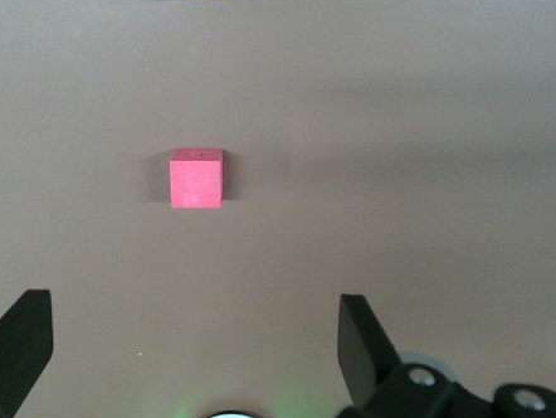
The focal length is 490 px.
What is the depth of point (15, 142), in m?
0.63
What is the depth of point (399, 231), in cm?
64.5
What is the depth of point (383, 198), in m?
0.64
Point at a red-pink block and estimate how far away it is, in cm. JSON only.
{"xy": [198, 178], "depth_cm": 57.4}
